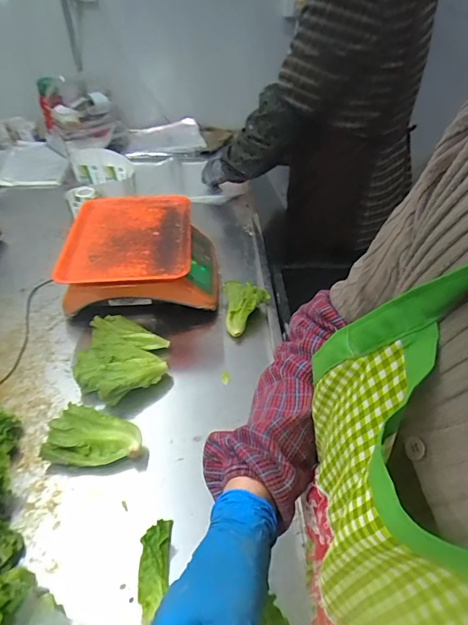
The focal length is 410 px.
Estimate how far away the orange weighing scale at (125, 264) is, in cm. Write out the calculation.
Edges: (52, 270), (218, 271)
Real size ≈ 34.8 cm
Size in pixels = √((218 − 52)² + (271 − 270)²) = 166 px
Distance from the camera = focal length × real size / size in pixels = 410 × 34.8 / 166 = 86.0 cm
